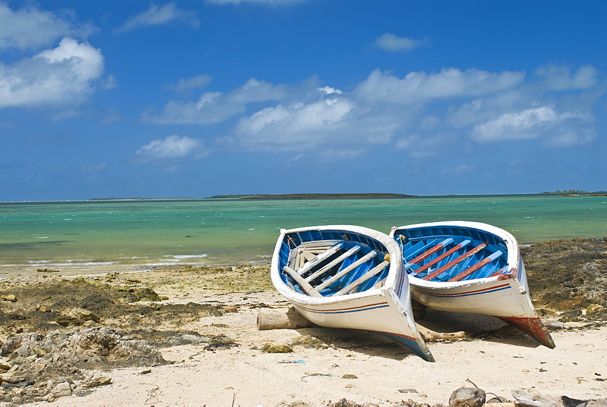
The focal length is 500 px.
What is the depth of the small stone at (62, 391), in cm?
477.0
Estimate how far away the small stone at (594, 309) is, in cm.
825.8
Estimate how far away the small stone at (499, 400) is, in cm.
441.4
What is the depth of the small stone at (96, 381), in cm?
500.0
